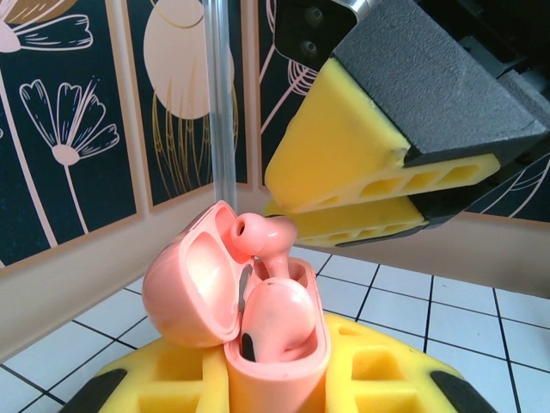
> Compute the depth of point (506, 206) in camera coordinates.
About 0.624m
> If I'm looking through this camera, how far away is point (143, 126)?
About 0.643m
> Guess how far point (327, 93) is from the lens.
About 0.086m
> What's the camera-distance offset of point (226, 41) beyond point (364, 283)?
About 0.151m
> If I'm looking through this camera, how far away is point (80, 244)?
About 0.560m
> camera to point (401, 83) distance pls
About 0.084m
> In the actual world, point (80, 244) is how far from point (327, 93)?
About 0.586m
